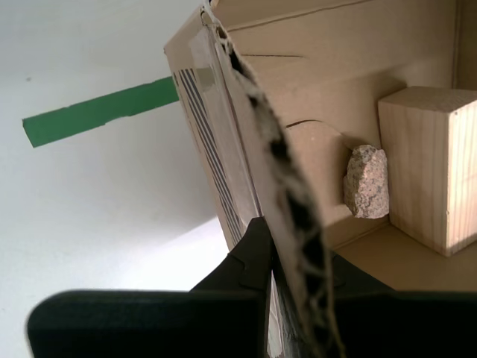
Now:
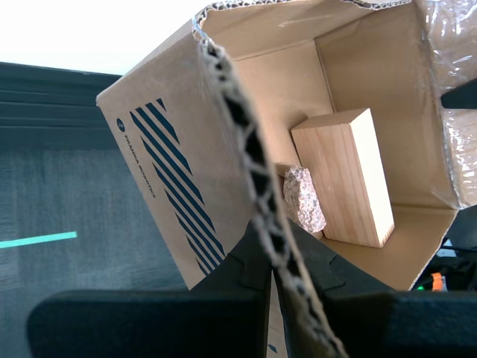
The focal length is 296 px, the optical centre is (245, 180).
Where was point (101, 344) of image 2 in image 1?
on the gripper
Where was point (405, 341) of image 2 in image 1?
on the gripper
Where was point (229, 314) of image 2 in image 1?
on the gripper
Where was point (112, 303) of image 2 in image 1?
on the gripper
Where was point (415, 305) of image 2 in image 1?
on the gripper
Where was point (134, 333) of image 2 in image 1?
on the gripper
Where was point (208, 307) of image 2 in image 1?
on the gripper
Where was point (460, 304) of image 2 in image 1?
on the gripper
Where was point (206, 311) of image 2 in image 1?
on the gripper
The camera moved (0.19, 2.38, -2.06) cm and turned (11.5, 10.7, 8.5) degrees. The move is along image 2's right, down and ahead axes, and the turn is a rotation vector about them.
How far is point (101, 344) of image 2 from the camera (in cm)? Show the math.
In image 1: it moves with the camera, so can't triangulate
Depth by eye ≈ 3.7 cm
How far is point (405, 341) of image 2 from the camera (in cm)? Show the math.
In image 1: it moves with the camera, so can't triangulate
Depth by eye ≈ 3.6 cm
